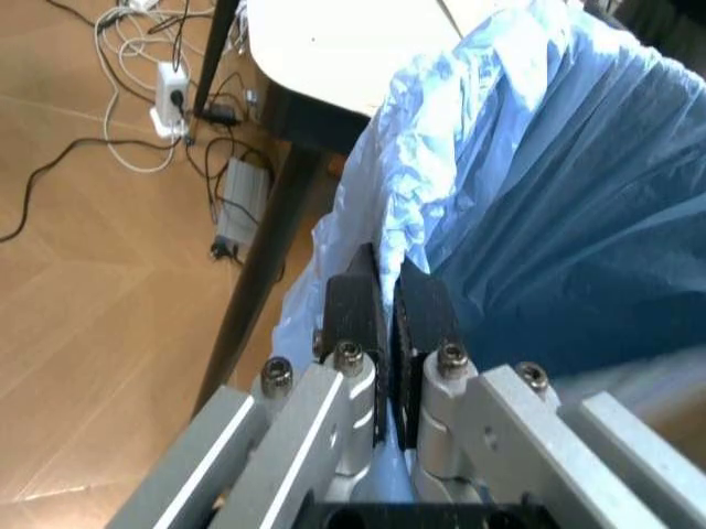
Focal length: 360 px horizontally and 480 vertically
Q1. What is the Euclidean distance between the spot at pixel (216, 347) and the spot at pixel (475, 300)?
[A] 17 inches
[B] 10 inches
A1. [A] 17 inches

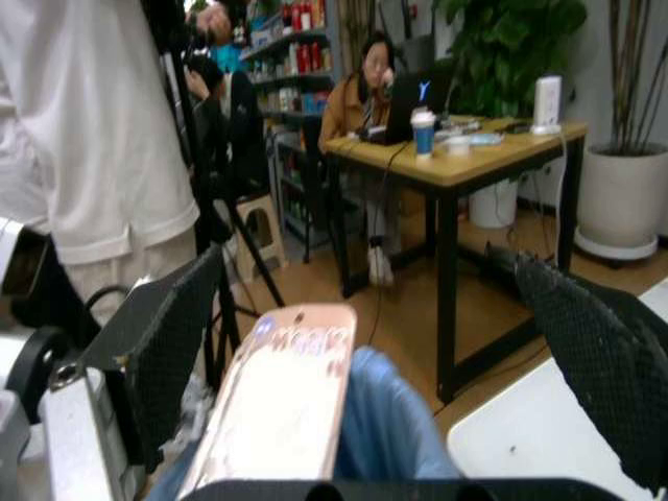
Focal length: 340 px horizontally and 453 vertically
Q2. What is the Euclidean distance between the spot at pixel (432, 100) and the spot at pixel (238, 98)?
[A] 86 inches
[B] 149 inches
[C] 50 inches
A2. [C] 50 inches

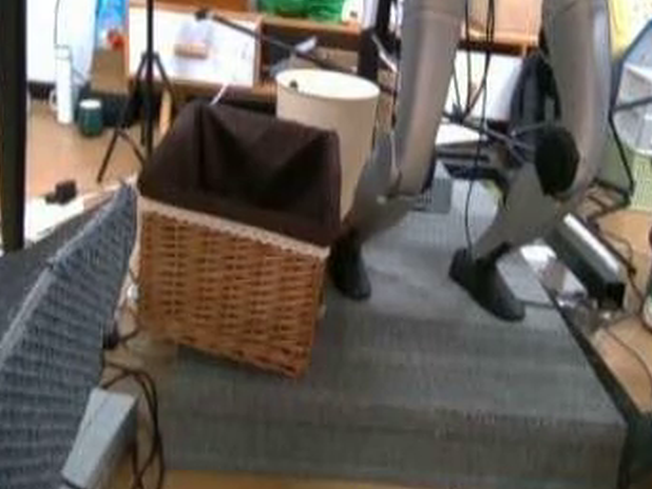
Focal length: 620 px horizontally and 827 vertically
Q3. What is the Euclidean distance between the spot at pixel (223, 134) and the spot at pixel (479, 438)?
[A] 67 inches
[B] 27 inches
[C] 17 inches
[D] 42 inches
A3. [B] 27 inches

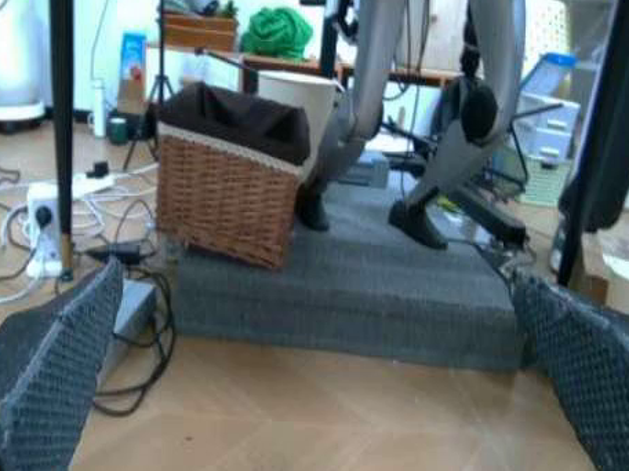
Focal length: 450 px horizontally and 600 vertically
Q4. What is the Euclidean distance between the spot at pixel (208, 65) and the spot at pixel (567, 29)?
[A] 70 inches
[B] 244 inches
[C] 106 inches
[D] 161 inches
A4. [A] 70 inches

